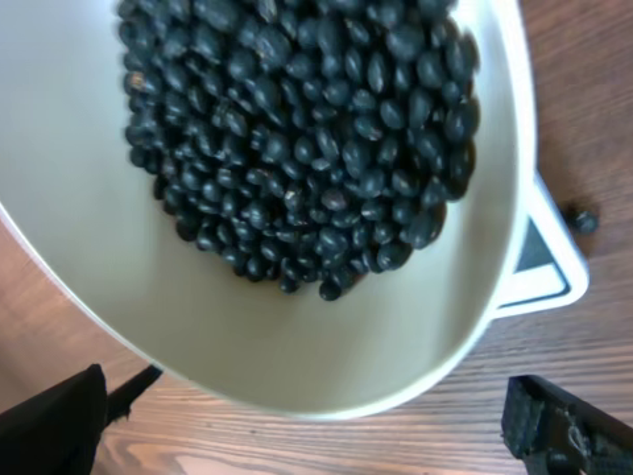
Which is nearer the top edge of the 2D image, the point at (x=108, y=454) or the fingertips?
the fingertips
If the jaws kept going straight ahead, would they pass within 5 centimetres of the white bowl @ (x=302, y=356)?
yes
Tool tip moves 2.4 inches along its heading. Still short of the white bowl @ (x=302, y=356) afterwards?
no
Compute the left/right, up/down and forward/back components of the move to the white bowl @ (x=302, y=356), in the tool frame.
0.3 centimetres to the left; 2.8 centimetres down; 4.5 centimetres forward
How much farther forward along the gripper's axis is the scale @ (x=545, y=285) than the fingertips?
~7.2 centimetres
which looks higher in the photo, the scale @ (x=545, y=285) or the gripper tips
the scale @ (x=545, y=285)
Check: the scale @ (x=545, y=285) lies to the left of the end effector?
no
